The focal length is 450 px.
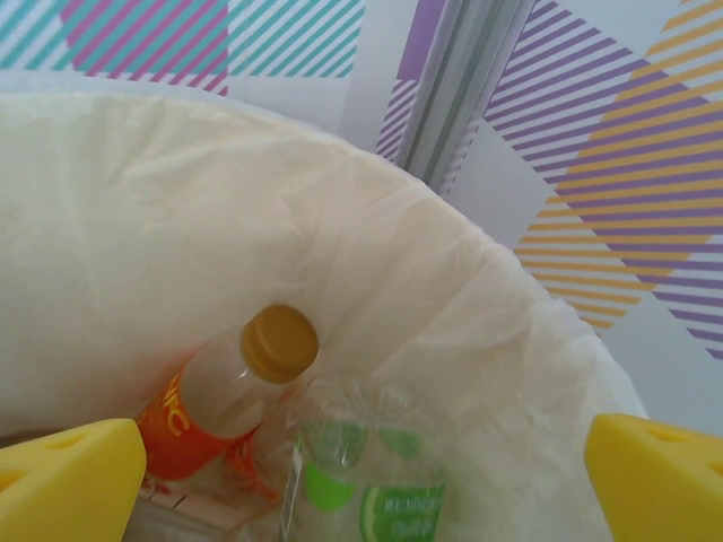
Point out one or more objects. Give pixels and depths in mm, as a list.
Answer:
- orange-labelled bottle (220, 388): 244 mm
- green-labelled bottle (363, 486): 160 mm

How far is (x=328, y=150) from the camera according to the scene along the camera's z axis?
0.18 metres

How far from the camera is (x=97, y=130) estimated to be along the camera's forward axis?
17.4 centimetres

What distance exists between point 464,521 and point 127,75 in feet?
0.98

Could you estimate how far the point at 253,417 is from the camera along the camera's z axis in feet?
0.83

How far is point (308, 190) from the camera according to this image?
0.648 ft

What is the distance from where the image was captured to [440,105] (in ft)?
1.13

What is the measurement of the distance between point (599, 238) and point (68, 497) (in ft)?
0.93

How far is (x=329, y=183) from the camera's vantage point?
19.1 cm

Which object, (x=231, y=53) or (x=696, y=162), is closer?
(x=696, y=162)

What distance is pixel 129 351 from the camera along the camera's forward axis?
0.841 ft

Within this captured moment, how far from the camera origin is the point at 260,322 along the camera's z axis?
233 mm

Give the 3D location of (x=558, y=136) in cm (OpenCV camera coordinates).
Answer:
(13.0, -8.8, 28.3)

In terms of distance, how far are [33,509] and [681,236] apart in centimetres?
27.5

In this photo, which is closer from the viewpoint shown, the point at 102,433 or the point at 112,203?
the point at 102,433

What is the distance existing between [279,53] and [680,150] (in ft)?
0.79

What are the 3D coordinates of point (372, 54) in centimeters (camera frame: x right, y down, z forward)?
(1.2, -15.7, 31.7)

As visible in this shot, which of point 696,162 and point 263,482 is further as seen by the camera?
point 263,482
